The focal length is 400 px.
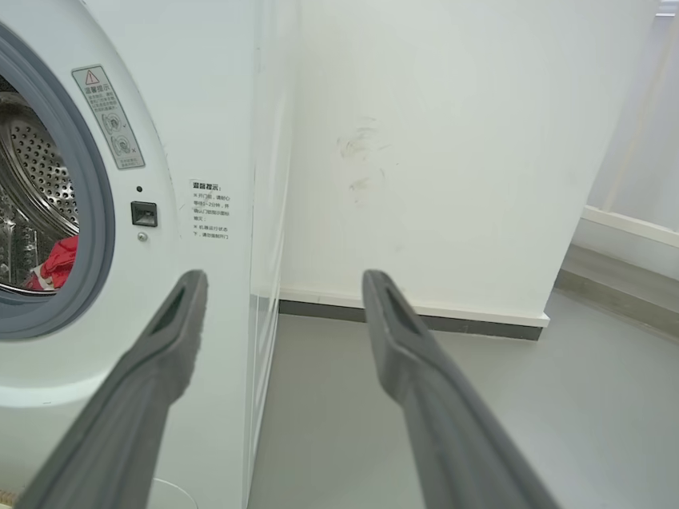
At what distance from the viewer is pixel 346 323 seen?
1052 mm

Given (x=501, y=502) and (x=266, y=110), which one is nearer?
(x=501, y=502)

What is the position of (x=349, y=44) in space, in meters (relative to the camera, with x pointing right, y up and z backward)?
(0.017, 0.412, -0.783)

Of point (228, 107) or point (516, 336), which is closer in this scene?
point (228, 107)

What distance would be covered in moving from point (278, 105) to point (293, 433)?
0.573 meters

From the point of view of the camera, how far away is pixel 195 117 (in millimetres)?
276

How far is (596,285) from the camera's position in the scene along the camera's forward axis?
4.525ft

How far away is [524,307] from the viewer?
40.95 inches

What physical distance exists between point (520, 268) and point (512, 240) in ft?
0.264

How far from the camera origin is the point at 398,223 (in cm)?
94.5

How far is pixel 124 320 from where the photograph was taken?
0.372 metres

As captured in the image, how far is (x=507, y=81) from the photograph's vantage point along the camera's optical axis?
81.9 centimetres

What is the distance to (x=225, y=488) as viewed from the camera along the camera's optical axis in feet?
1.510

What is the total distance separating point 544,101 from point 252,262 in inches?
29.73

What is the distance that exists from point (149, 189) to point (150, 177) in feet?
0.036

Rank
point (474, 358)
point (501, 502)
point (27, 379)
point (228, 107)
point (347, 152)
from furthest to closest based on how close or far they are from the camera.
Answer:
point (474, 358)
point (347, 152)
point (27, 379)
point (228, 107)
point (501, 502)

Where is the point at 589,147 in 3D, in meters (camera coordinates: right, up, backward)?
(0.506, 0.219, -0.878)

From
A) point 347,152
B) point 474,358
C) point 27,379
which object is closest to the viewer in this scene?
point 27,379

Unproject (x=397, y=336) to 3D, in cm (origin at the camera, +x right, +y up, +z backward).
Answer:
(1.3, -1.8, -9.1)

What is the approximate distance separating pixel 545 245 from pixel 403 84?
0.492 m

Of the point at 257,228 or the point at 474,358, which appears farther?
the point at 474,358

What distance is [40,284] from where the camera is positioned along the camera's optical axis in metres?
0.490

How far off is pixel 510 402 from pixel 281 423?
492 mm
